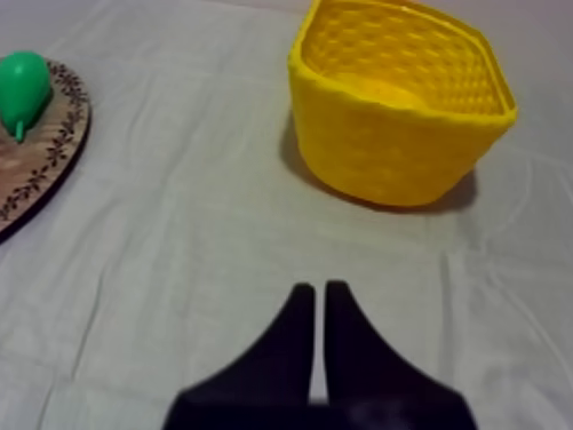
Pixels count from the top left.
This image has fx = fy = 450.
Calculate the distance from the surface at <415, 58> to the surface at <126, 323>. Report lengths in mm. About 387 millimeters
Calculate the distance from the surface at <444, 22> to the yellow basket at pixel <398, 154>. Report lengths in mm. About 210 millimeters
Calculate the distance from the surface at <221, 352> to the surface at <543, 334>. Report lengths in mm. About 241 millimeters
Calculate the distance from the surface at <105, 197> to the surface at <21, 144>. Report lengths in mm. About 119 millimeters
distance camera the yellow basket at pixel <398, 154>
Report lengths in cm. About 30.6 centimeters
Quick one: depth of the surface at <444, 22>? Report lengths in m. About 0.413 meters
